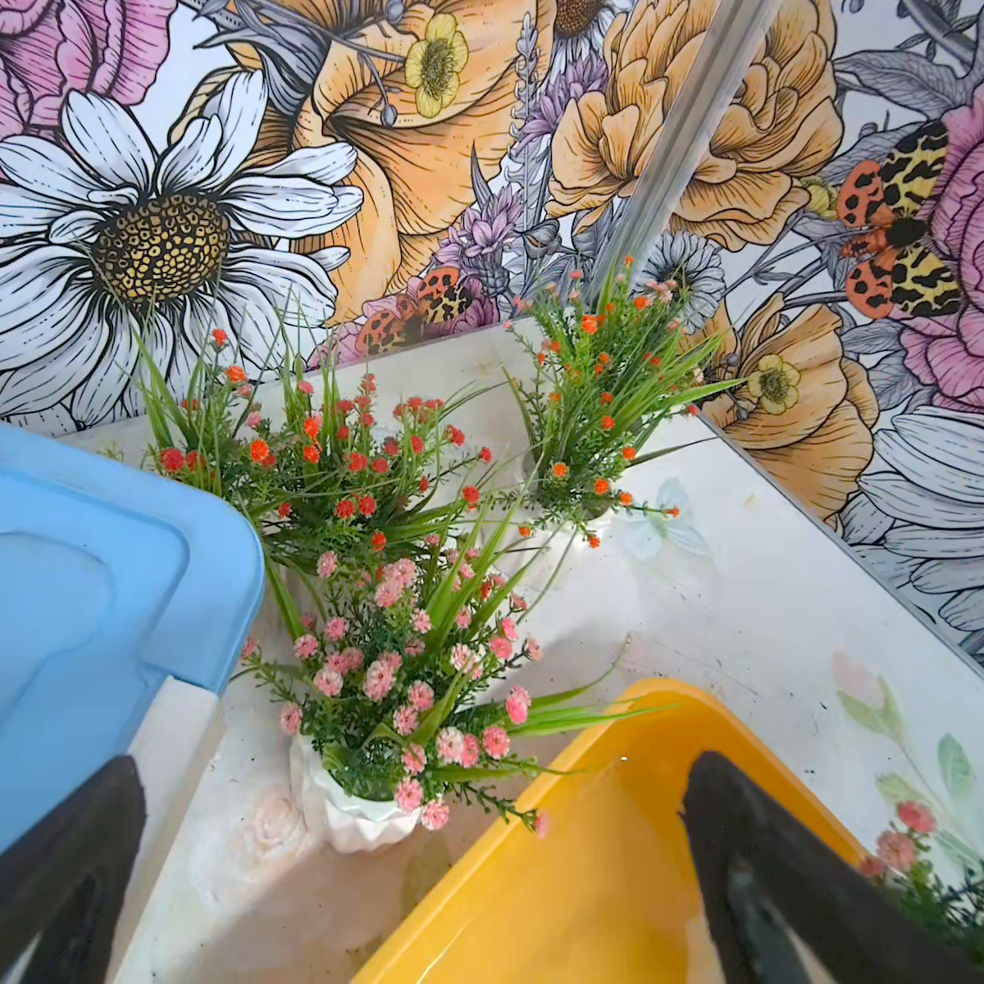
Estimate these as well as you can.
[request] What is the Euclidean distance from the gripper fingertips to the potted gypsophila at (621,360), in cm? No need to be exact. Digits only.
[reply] 41
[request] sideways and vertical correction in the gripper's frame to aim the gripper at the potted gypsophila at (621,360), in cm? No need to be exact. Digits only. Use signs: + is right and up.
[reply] (16, -4)
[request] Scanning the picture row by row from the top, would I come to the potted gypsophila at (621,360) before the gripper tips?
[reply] yes
